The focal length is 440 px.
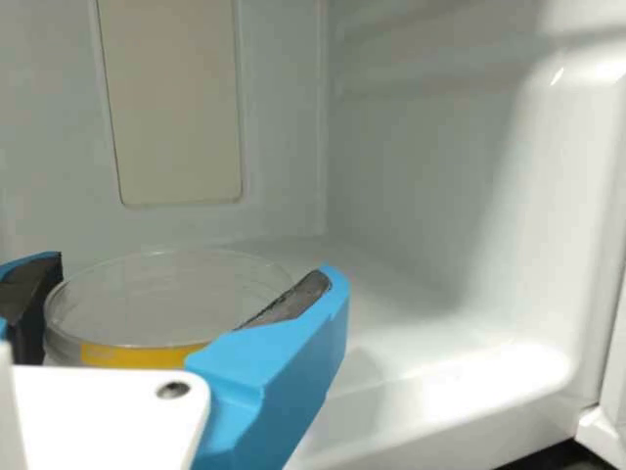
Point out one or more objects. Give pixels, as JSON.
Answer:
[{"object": "incubator floor", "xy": [422, 323]}, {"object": "clear petri dish", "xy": [166, 299]}]

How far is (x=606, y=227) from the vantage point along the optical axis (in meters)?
0.181
